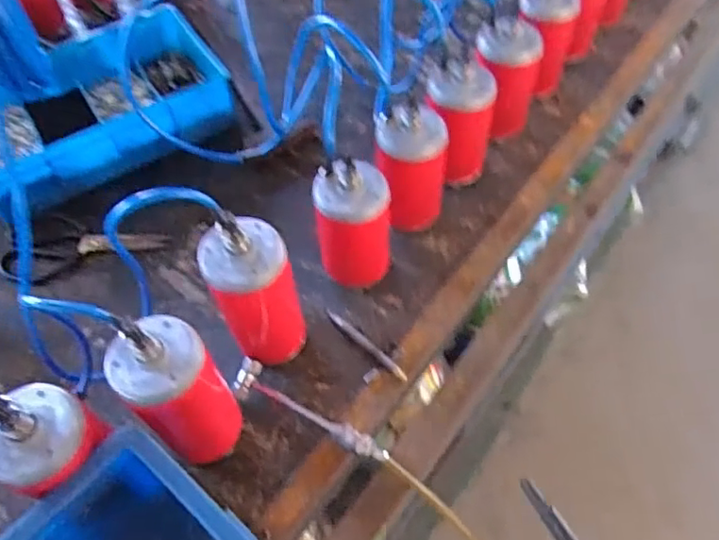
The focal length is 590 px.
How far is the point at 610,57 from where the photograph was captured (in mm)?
879

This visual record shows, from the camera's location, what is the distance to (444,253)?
0.711 metres

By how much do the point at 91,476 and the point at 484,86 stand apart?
0.538 m

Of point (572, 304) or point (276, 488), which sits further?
point (572, 304)

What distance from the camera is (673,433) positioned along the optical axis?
1.338 m

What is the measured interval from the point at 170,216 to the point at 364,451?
359 millimetres

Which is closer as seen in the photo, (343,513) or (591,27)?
(343,513)

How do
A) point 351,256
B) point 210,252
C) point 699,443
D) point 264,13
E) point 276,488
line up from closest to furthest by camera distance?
1. point 210,252
2. point 276,488
3. point 351,256
4. point 264,13
5. point 699,443

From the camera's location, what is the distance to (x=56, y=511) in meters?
0.427

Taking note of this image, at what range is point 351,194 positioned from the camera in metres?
0.584

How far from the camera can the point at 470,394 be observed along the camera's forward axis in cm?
61.0

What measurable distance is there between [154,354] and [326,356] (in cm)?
22.5

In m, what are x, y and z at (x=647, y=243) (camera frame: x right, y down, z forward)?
(0.768, -0.072, 1.571)

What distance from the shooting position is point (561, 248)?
0.700 metres

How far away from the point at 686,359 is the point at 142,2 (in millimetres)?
1366

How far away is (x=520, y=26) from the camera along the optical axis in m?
0.699

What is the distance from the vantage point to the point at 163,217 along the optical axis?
70.8 cm

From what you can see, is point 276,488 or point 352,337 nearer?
point 276,488

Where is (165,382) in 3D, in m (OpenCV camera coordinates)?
(-0.147, 0.085, 0.446)

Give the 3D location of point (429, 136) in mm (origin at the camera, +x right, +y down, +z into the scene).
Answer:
(74, -141, 624)

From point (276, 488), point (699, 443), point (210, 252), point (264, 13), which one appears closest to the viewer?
point (210, 252)

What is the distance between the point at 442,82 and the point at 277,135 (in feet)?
0.639

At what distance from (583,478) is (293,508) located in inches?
33.87
